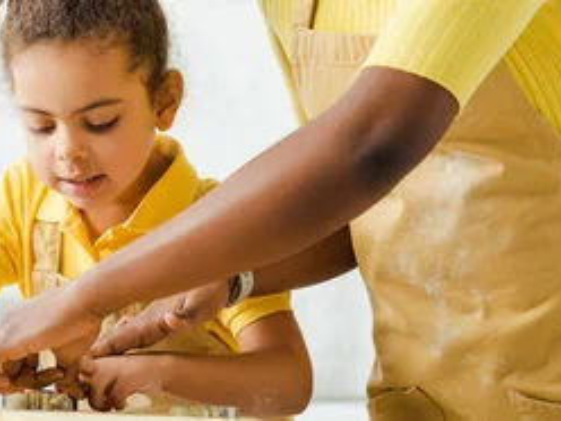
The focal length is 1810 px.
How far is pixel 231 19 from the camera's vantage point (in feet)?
11.0

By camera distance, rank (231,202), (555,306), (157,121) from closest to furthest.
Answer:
(231,202) → (555,306) → (157,121)

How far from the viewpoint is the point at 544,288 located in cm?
129

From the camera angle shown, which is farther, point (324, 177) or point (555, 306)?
point (555, 306)

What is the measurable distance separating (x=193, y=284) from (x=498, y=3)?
0.87ft

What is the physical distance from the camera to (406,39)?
1051mm

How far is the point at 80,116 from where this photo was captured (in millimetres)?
1422

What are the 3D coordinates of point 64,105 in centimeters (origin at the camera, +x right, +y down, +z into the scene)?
(-17, -8, 141)

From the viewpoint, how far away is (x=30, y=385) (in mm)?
1235

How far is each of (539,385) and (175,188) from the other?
1.31ft

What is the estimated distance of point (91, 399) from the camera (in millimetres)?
1322

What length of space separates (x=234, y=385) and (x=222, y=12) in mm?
1944

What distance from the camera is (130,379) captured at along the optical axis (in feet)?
4.49

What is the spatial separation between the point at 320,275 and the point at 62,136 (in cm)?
23

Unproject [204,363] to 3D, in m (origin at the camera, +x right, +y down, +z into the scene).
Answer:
(-0.06, 0.12, 1.45)

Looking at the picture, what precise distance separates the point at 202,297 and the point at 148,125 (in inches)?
8.7

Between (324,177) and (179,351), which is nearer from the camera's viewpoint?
(324,177)

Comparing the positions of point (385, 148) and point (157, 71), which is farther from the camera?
point (157, 71)

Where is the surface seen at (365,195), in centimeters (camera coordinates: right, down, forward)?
(5, -1, 102)

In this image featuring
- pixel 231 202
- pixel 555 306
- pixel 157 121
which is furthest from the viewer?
pixel 157 121

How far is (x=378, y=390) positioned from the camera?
1.40 m

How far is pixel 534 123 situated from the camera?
1.29 m

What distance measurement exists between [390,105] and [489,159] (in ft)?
0.92
